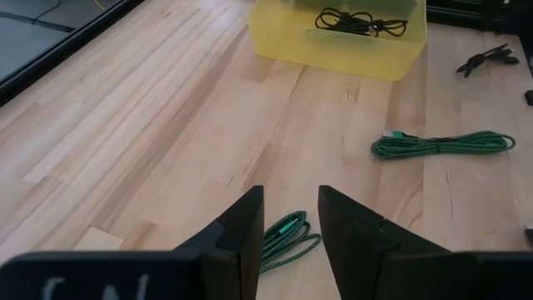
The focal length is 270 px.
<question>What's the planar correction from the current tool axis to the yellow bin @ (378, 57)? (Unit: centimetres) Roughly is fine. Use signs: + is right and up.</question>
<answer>+15, +5</answer>
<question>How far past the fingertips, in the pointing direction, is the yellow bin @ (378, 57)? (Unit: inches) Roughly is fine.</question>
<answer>12</answer>
